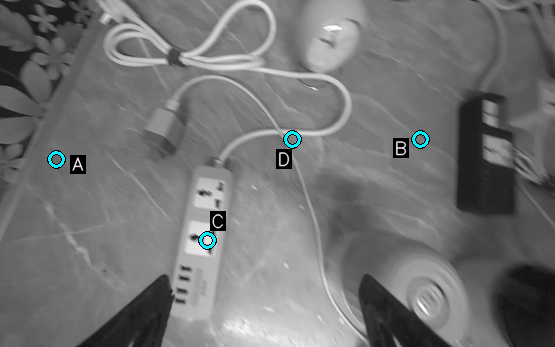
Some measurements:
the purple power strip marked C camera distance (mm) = 224
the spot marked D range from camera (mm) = 283
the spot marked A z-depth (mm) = 269
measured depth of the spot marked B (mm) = 288
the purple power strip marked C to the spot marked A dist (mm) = 246
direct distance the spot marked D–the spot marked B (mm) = 192
